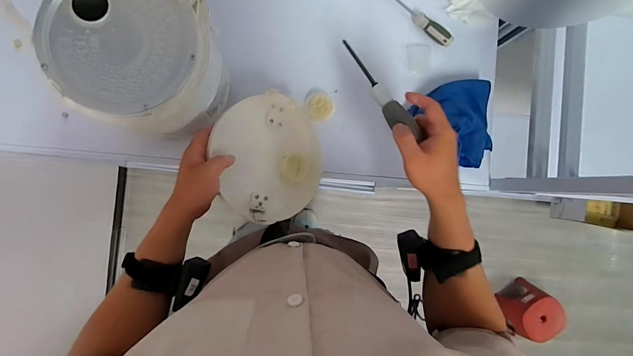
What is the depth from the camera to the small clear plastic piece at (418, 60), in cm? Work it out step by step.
Edge pixels: (418, 44), (418, 73)
Real size across the view ≈ 6.2 cm
Size in the image = 73 − 44 = 29 px
Focal length ≈ 300 px
Distance from the camera = focal length × real size / size in the image = 300 × 6.2 / 29 = 64.1 cm
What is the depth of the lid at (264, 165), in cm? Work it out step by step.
Edge pixels: (269, 90), (269, 224)
Real size across the view ≈ 22.6 cm
Size in the image = 224 − 90 = 134 px
Distance from the camera = focal length × real size / size in the image = 300 × 22.6 / 134 = 50.6 cm
